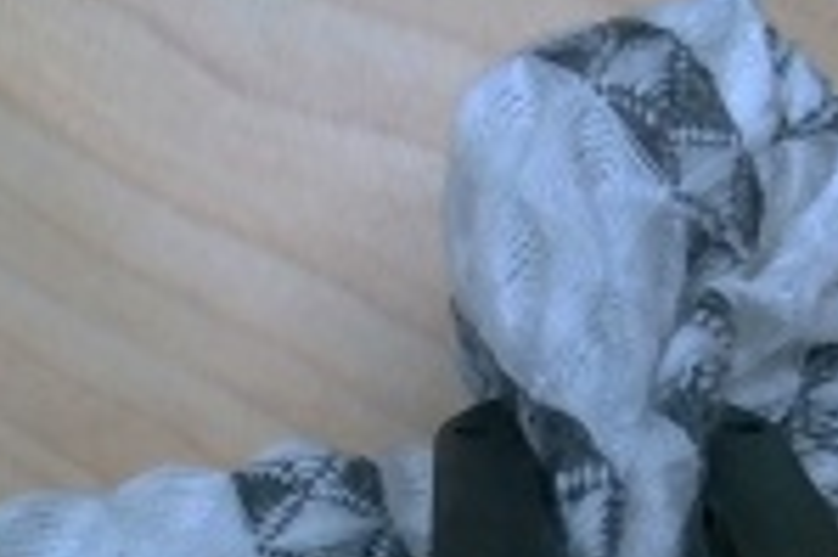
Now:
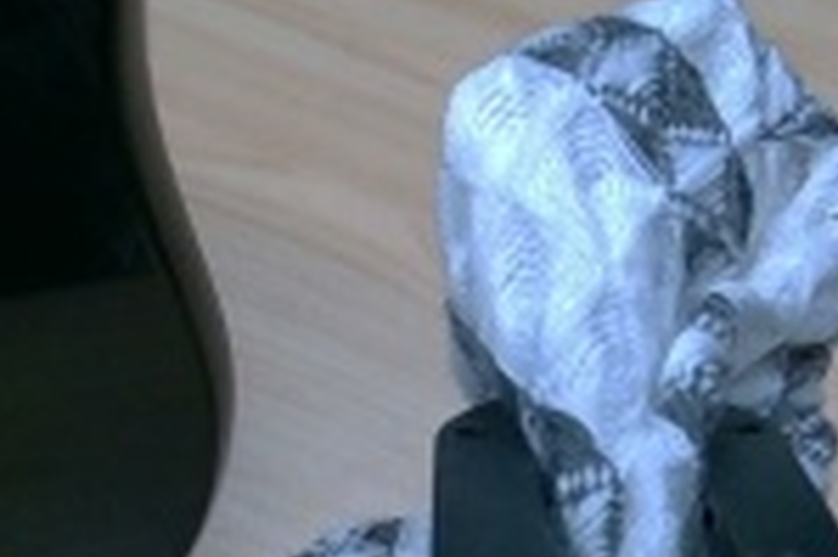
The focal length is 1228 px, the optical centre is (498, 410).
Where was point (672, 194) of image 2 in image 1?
moved
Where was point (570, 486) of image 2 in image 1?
moved
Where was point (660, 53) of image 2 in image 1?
moved
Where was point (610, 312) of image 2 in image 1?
moved
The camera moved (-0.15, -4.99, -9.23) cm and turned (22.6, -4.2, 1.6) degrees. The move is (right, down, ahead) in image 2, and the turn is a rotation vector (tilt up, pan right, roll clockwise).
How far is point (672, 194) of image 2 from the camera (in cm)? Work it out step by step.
In image 1: it moved, so can't triangulate
Depth by eye ≈ 9.2 cm
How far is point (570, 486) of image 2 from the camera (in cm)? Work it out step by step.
In image 1: it moved, so can't triangulate
Depth by eye ≈ 8.8 cm
